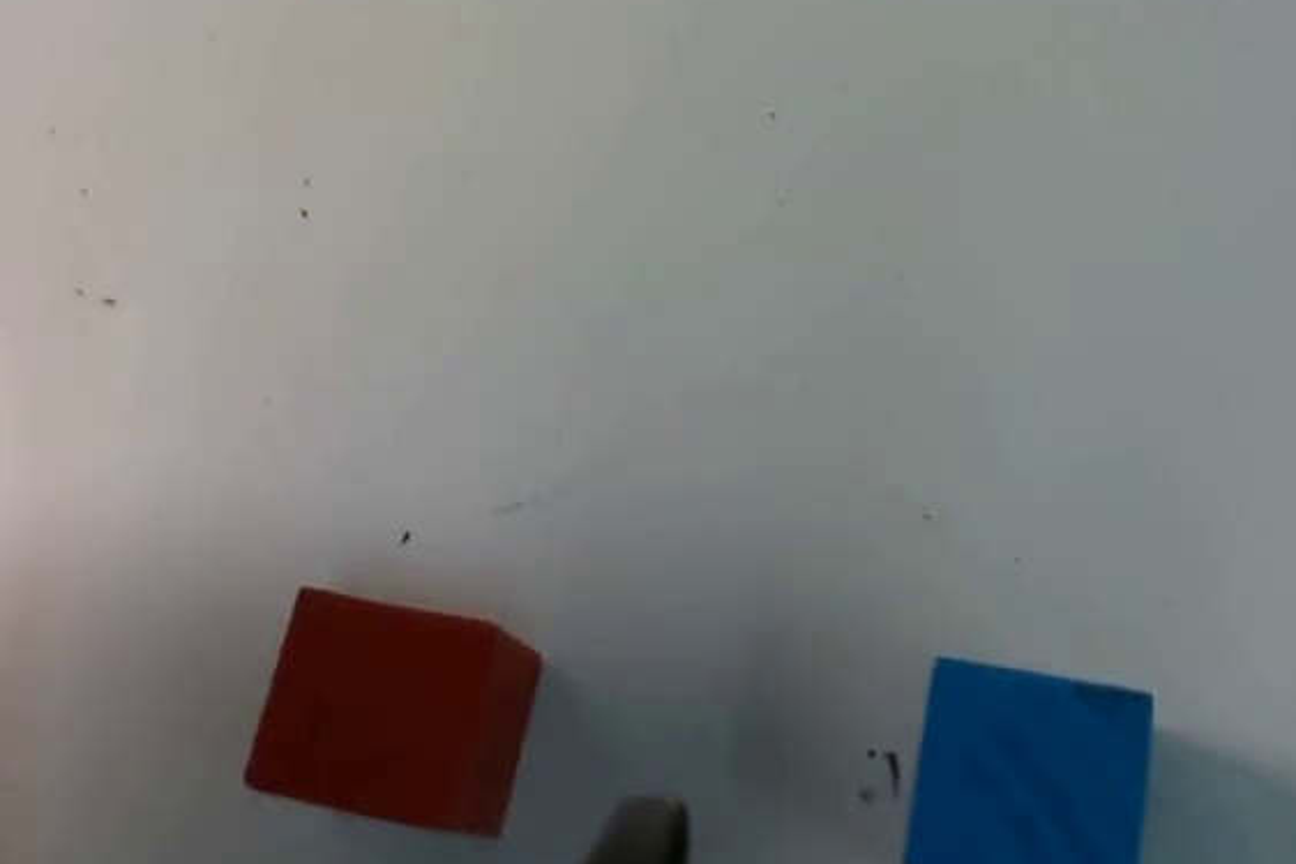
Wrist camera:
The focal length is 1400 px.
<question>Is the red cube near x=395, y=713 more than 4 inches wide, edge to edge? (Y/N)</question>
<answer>N</answer>
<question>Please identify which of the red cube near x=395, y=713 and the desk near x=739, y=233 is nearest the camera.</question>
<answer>the red cube</answer>
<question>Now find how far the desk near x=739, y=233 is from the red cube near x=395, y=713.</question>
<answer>approx. 173 millimetres</answer>
